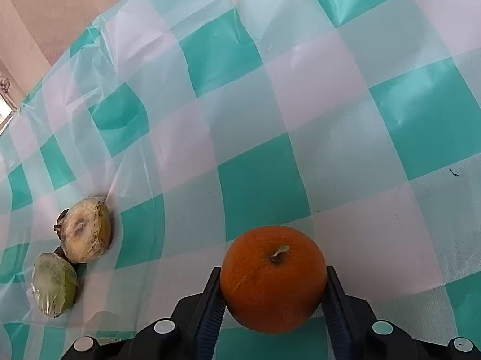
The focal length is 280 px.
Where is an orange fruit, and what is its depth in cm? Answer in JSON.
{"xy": [272, 279], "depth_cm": 9.5}
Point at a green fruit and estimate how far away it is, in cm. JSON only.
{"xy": [53, 275], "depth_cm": 18.3}
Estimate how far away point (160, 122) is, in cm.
21.0
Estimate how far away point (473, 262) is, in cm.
10.1
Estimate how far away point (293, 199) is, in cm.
16.1
